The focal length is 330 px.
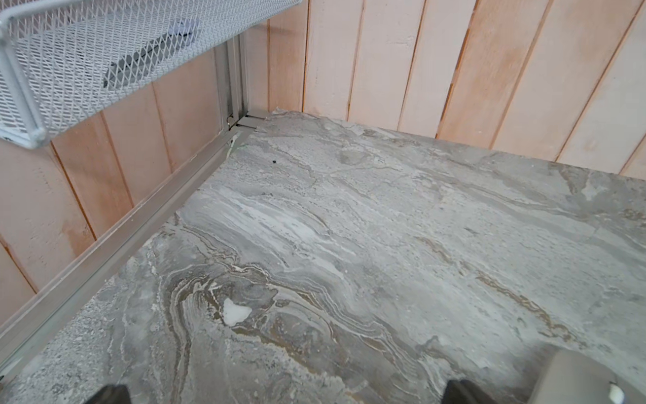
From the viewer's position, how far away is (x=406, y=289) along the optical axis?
0.253 meters

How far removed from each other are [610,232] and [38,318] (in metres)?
0.495

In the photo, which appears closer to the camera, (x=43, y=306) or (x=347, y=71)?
(x=43, y=306)

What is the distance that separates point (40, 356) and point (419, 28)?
45.0cm

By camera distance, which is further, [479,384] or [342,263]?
[342,263]

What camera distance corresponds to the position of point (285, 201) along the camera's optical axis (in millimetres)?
316

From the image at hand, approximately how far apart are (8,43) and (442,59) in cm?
40.8

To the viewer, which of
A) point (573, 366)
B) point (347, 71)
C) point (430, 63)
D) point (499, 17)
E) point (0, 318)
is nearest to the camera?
point (573, 366)

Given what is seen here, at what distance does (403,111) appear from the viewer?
450mm

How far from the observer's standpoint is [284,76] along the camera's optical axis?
47.1 cm

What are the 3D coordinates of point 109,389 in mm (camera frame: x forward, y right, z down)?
(79, -55, 45)

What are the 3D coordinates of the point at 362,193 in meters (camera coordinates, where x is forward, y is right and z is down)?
(0.335, 0.036, -0.008)

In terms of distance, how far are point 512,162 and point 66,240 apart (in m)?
0.469

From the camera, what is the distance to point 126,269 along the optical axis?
0.783ft

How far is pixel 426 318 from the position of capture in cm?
23.5

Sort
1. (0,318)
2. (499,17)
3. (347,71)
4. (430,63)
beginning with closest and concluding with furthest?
1. (0,318)
2. (499,17)
3. (430,63)
4. (347,71)

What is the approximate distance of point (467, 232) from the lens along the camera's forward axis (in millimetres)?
306

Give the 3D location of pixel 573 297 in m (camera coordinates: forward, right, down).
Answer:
(0.262, 0.179, 0.065)

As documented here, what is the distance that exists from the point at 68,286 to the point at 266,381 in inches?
8.28

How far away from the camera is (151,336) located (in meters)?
0.203

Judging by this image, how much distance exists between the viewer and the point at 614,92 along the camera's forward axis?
384 mm

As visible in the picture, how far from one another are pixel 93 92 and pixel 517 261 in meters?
0.312

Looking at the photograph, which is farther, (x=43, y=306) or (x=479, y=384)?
(x=43, y=306)
